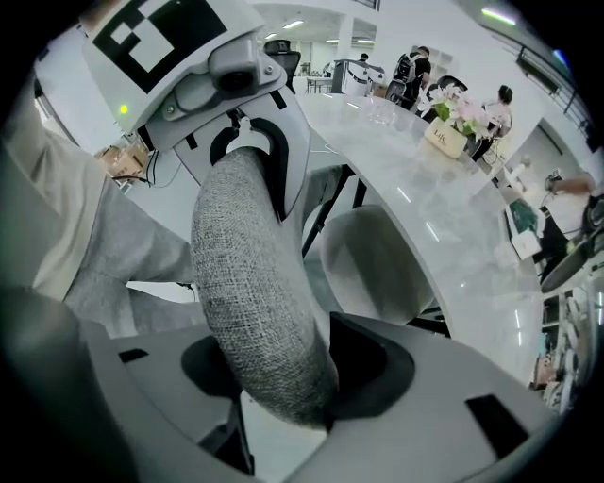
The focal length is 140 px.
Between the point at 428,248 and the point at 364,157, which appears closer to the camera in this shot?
the point at 428,248

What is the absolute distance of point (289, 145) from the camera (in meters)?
0.12

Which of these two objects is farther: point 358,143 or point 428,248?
point 358,143

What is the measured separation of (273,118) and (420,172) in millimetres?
278

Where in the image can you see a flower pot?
(451, 127)

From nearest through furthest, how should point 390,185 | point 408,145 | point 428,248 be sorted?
point 428,248 → point 390,185 → point 408,145

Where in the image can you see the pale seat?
(377, 264)

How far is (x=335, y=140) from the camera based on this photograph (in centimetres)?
23.2

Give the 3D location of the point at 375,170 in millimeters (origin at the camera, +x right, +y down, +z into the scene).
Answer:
(121, -117, 197)

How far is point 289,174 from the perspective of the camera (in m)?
0.14

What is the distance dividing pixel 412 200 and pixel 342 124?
0.807 ft

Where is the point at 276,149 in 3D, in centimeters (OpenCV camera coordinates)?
(-2.1, -8.9, 12.0)

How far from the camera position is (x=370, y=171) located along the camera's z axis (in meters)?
0.19

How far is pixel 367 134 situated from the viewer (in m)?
0.25

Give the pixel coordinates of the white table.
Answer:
(444,218)

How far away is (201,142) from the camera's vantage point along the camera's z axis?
96 millimetres

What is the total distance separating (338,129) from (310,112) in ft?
0.41

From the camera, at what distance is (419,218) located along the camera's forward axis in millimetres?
164

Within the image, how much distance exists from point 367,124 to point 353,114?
6.9 centimetres

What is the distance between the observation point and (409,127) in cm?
31.6
